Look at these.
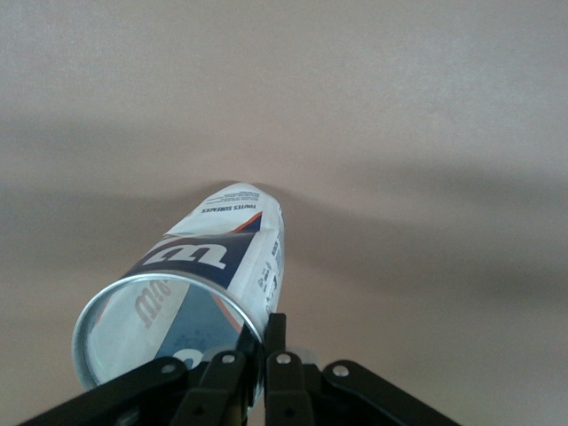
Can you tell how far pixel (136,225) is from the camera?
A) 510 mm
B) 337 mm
B) 337 mm
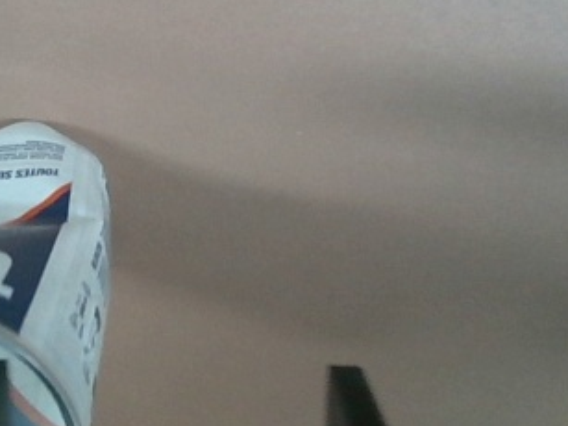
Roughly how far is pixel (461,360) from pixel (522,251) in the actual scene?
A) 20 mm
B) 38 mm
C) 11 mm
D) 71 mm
D) 71 mm
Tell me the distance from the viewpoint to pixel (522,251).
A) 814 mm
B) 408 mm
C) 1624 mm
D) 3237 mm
B) 408 mm
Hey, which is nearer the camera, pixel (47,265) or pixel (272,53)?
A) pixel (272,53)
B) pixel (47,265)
B) pixel (47,265)
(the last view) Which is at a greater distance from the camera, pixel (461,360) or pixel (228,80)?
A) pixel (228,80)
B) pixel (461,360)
B) pixel (461,360)
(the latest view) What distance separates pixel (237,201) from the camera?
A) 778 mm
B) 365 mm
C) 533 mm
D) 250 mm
B) 365 mm
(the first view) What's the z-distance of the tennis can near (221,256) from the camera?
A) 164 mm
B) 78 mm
A) 164 mm
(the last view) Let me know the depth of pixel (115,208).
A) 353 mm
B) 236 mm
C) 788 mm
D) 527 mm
A) 353 mm
